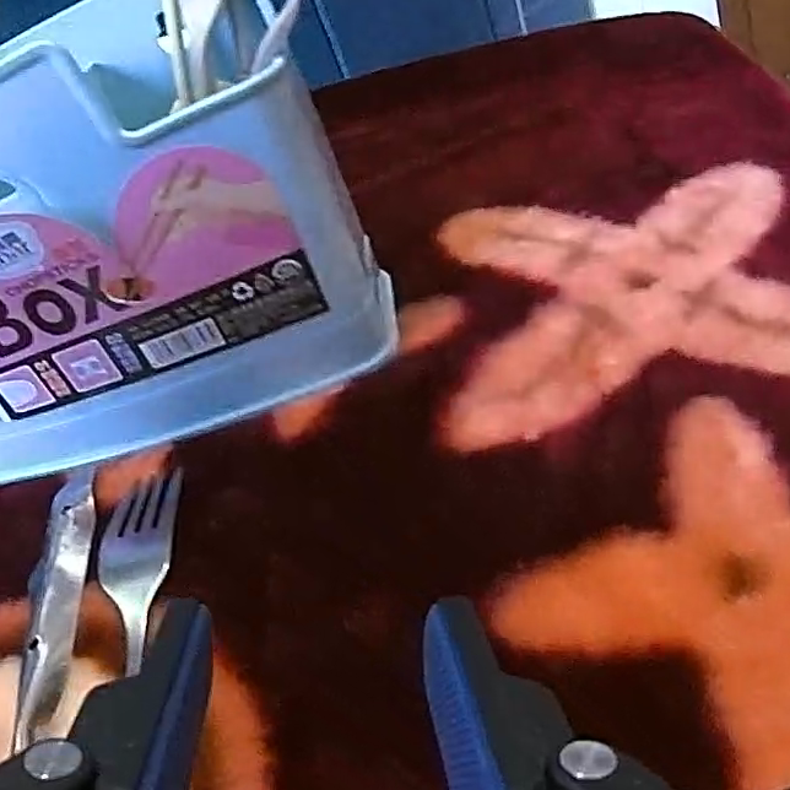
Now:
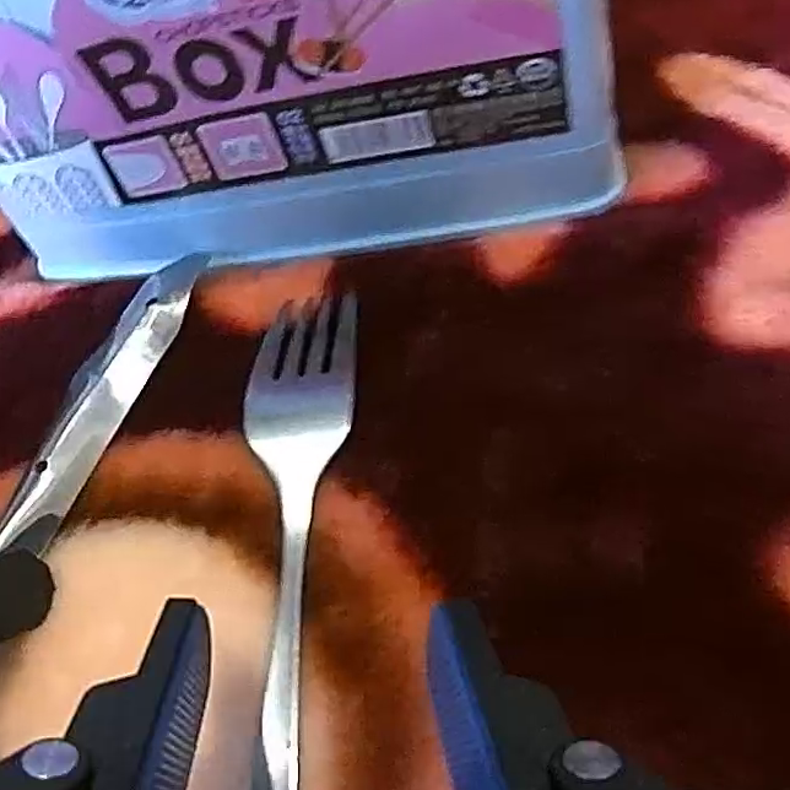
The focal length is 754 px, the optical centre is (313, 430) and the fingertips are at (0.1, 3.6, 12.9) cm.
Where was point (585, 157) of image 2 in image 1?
[351, 328]
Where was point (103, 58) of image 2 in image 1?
out of view
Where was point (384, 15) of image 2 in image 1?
[161, 252]
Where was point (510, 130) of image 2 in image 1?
[279, 320]
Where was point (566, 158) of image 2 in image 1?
[333, 333]
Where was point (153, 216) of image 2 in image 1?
[36, 427]
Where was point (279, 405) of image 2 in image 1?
[121, 557]
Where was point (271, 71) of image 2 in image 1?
[93, 307]
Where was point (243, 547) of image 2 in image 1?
[101, 664]
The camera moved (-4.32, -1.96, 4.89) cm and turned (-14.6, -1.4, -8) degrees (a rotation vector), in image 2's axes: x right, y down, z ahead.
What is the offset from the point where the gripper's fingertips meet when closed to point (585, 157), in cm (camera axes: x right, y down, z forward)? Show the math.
Same point in image 1: (351, 328)
Lens distortion: too large to triangulate
Depth by eye ≈ 17.3 cm
Right of the camera ≈ 6.9 cm
Down from the camera ≈ -6.9 cm
From the fingertips = (right, down, depth) - fingertips = (6.9, -6.9, 17.3) - (0.1, 3.6, 12.9) = (6.8, -10.5, 4.4) cm
Is that point where the fingertips would close? no
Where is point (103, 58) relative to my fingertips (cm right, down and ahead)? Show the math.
Same point in image 1: out of view, so can't triangulate
Depth by eye ≈ 15.6 cm
Right of the camera ≈ -4.9 cm
Down from the camera ≈ -8.7 cm
From the fingertips = (right, down, depth) - fingertips = (-4.9, -8.7, 15.6) - (0.1, 3.6, 12.9) = (-5.0, -12.3, 2.7) cm
Is that point where the fingertips would close? no
